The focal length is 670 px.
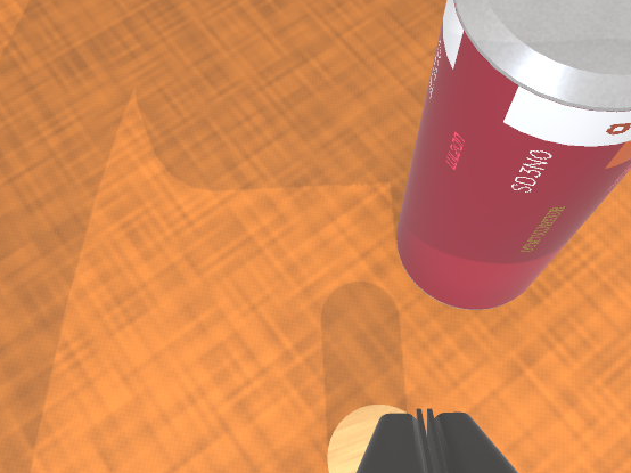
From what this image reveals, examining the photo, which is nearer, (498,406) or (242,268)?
(498,406)

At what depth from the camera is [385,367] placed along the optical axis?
0.229 m

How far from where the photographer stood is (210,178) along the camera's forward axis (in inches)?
10.19

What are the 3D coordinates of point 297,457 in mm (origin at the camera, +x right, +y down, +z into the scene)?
(-6, 72, 219)

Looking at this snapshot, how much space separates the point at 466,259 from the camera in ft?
0.629

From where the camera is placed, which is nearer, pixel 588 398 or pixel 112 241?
pixel 588 398

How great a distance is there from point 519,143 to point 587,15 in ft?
0.086

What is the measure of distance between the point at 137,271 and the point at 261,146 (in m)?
0.068

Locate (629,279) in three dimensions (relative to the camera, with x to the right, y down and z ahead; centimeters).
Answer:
(11.3, 1.6, 23.9)

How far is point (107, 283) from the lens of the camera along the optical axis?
24.4cm

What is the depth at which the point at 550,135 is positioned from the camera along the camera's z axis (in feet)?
0.413

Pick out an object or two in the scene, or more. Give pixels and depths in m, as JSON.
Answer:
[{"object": "can", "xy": [537, 116], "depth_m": 0.123}]

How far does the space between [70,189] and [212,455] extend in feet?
0.377

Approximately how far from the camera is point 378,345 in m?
0.232

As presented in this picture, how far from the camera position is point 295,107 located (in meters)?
0.270

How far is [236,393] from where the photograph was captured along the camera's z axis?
8.94 inches

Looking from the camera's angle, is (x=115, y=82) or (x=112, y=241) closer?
(x=112, y=241)

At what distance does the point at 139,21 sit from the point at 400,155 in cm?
12.7
